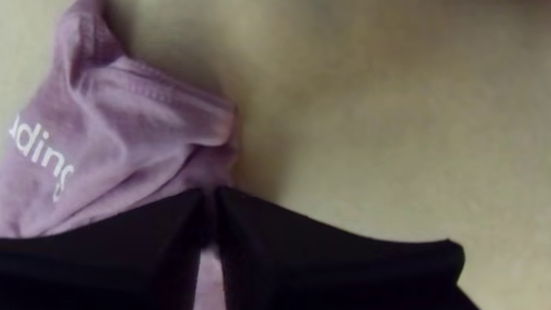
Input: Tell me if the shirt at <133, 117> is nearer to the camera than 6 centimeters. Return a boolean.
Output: false
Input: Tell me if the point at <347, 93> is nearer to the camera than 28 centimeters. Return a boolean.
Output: true
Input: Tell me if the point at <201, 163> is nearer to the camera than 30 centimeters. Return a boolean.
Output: true
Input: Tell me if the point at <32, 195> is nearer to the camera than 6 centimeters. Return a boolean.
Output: false
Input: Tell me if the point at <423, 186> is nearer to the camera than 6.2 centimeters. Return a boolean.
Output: false
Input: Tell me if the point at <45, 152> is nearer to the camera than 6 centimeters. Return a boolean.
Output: false
